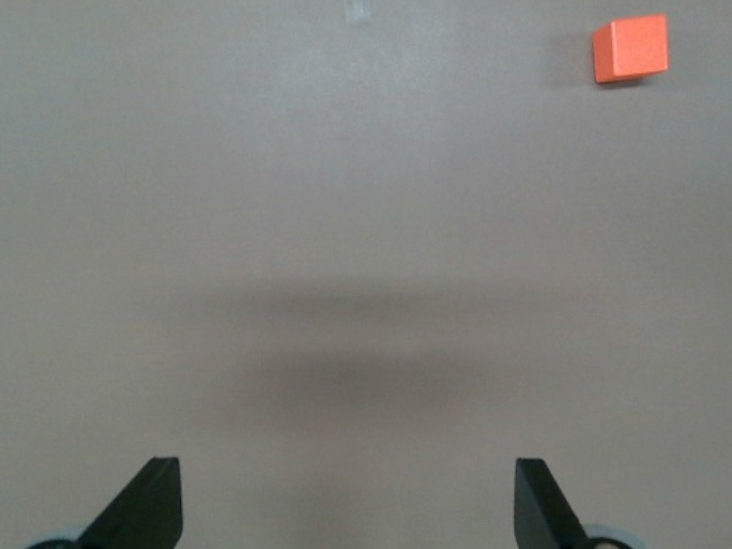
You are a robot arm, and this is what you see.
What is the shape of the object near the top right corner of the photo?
A cube
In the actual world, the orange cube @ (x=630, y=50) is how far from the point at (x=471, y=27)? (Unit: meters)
About 0.148 metres
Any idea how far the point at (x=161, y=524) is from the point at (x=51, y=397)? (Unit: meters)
About 0.572 metres
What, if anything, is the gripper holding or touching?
The gripper does not appear to be holding or touching anything.
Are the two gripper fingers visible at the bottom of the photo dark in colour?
Yes, both visible gripper fingers are dark.
